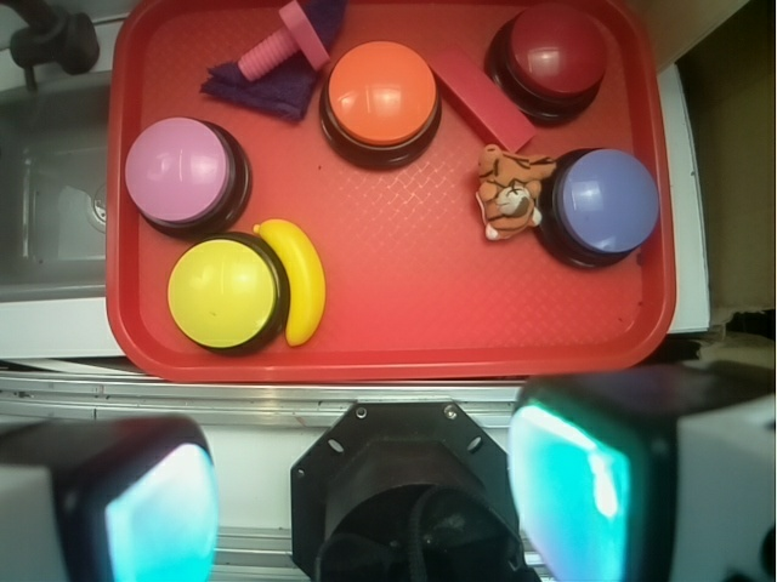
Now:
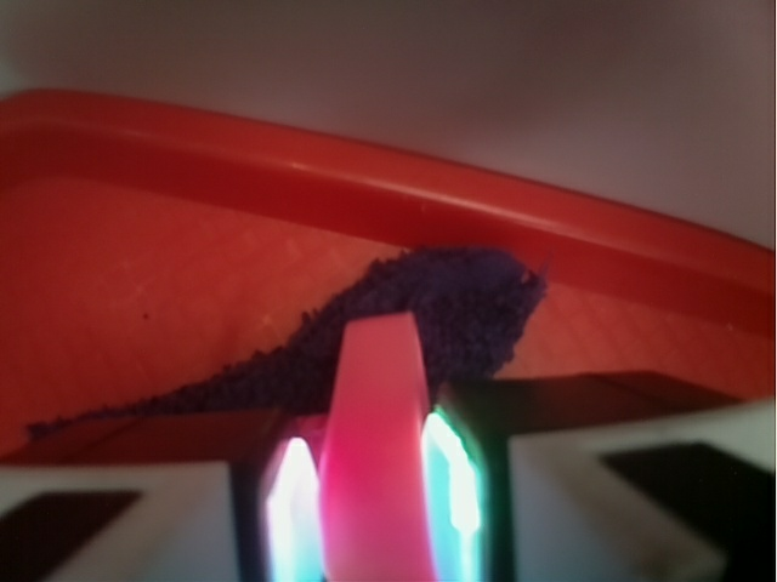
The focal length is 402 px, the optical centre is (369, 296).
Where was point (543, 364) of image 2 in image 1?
[370, 25]
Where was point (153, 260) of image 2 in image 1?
[229, 27]
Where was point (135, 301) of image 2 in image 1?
[227, 41]
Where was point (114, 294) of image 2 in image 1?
[219, 41]
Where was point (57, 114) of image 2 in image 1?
out of view
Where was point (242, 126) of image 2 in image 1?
out of view
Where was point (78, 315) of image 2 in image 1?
[208, 51]
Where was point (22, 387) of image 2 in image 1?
[193, 78]
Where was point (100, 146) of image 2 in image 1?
out of view
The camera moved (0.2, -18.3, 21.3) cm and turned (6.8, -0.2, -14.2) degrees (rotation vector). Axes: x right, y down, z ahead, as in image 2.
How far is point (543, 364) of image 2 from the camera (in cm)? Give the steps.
Same point in image 1: (370, 25)
Lens distortion: too large to triangulate
Depth by eye ≈ 10.5 cm
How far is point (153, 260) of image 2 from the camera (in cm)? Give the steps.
Same point in image 1: (229, 27)
Lens distortion: too large to triangulate
Depth by eye ≈ 10.9 cm
